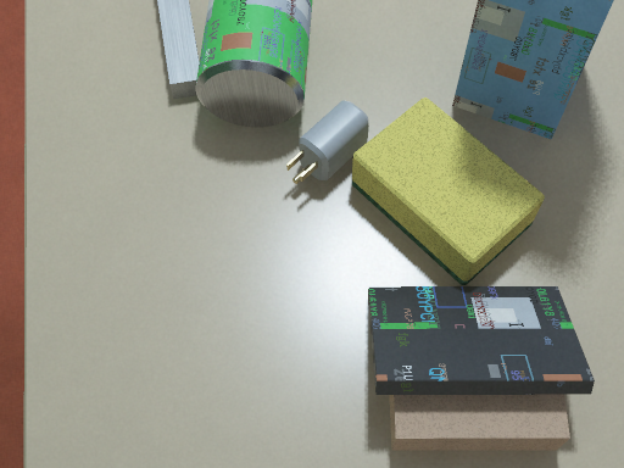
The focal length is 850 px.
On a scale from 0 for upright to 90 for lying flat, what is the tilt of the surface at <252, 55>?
roughly 84°
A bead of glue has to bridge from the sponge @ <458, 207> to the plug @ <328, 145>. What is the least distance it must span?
roughly 0.010 m
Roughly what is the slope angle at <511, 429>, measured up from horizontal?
roughly 0°
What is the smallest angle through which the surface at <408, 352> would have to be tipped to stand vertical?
roughly 60°
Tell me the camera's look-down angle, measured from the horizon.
roughly 63°
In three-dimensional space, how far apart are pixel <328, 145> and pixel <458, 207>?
roughly 0.095 m
